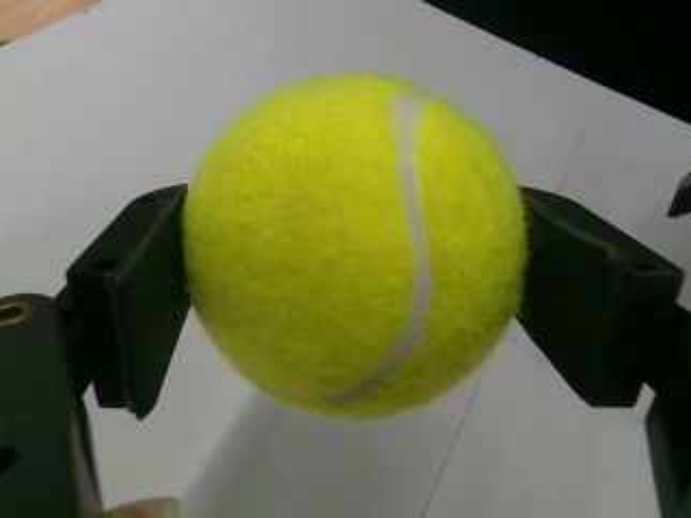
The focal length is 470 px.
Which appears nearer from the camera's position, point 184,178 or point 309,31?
point 184,178

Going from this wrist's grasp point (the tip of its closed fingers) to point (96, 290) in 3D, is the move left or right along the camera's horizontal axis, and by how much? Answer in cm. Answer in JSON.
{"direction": "left", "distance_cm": 3.5}

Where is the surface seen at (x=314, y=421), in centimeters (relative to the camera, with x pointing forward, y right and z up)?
(16.7, -1.1, -5.8)

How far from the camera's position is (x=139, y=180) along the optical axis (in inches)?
8.39

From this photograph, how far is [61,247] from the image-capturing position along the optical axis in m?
0.185

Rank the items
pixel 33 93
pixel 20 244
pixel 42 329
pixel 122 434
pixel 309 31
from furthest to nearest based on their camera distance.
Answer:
pixel 309 31
pixel 33 93
pixel 20 244
pixel 122 434
pixel 42 329

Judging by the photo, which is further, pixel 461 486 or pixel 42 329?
pixel 461 486

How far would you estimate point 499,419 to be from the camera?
18.5 centimetres

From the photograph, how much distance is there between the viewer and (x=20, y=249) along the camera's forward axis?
181mm

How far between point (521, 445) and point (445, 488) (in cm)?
3.7

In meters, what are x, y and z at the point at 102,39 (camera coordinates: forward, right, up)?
(0.268, -0.144, 0.130)

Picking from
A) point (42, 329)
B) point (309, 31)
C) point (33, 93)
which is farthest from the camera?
point (309, 31)

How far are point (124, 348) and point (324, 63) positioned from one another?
0.270 m

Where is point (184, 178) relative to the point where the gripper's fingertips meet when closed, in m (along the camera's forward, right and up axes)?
(0.112, -0.075, 0.034)

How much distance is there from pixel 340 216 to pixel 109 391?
1.88 inches

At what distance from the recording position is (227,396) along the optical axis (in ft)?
0.542

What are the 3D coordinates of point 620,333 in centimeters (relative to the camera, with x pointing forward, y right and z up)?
(7.8, 4.4, -1.2)

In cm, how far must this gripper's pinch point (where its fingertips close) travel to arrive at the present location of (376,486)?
9.8

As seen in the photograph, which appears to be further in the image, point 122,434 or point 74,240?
point 74,240

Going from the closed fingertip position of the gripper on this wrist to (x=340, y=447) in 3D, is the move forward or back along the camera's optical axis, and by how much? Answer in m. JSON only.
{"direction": "forward", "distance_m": 0.056}

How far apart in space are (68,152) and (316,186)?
0.653 ft

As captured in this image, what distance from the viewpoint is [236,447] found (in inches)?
6.14

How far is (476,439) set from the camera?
178mm

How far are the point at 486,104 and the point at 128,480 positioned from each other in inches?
11.43

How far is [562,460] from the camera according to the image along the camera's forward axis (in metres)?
0.182

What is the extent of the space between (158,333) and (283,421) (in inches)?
3.73

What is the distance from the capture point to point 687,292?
250 millimetres
